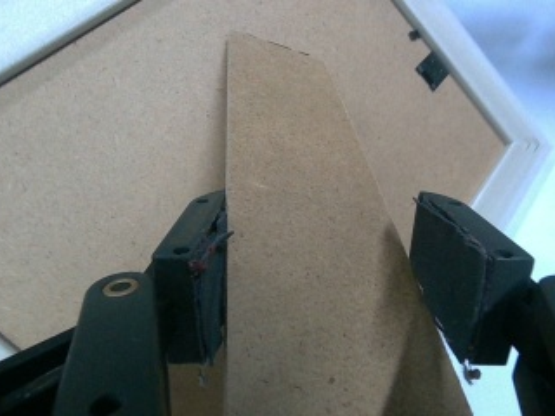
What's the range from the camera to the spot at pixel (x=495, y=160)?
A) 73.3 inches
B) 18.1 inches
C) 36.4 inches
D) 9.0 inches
D)
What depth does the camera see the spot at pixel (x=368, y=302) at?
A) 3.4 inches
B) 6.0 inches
A)
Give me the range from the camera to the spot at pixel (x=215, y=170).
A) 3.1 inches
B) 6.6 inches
B)
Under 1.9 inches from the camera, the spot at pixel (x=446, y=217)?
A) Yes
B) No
B)
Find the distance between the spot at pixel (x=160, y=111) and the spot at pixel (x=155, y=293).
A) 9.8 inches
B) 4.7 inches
B)
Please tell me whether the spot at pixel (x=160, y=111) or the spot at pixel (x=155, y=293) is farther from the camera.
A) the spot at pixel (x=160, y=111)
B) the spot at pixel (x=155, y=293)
A)
